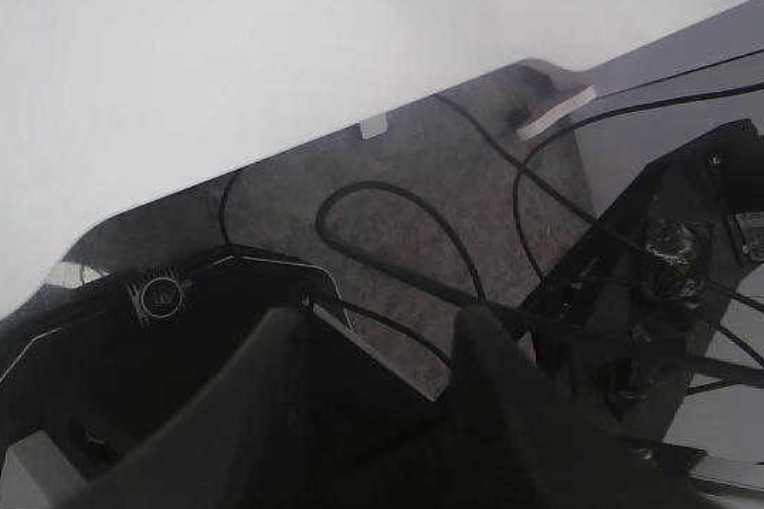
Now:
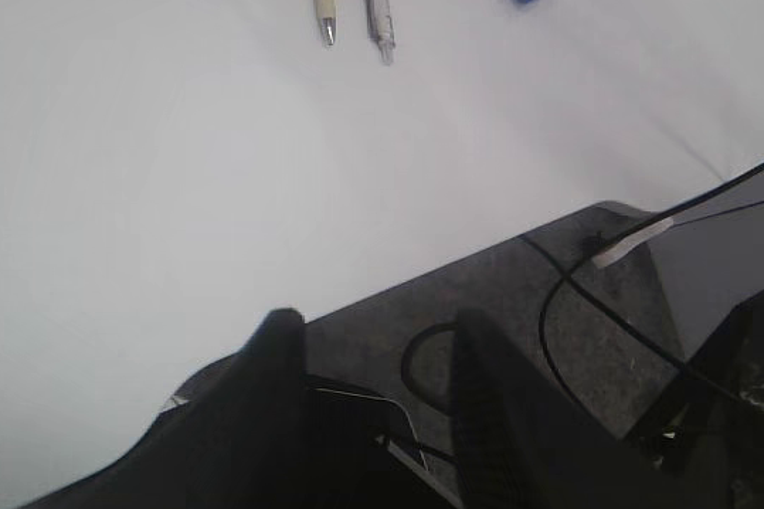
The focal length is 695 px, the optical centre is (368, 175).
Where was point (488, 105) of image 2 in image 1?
out of view
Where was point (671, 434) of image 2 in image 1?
[578, 285]
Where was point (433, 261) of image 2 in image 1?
[350, 116]
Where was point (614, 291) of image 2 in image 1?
[535, 162]
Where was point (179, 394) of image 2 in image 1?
[78, 250]
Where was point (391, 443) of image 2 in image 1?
[316, 304]
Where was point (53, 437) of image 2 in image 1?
out of view
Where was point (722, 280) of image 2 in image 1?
[637, 150]
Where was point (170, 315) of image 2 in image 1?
[61, 166]
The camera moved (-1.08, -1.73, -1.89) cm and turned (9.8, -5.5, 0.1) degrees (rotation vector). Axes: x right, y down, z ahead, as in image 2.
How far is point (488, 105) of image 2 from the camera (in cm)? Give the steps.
In image 1: out of view, so can't triangulate
Estimated depth ≈ 47.9 cm
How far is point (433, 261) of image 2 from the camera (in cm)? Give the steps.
In image 1: (350, 116)
Lens distortion: small
Corrected for the turn = (350, 116) rotated by (-9.8, 5.5, -0.1) degrees = (417, 235)
Disparity in y = 235 - 261 = -26 px
Pixels from centre = 235 - 175 = 60 px
Depth = (focal length * move down - pixels from centre * move ahead) / disparity = (695 * (-1.73) - 60 * (-1.89)) / (-26) = (-1202.35 - (-113.4)) / (-26) = -1088.95 / (-26) = 41.9 cm
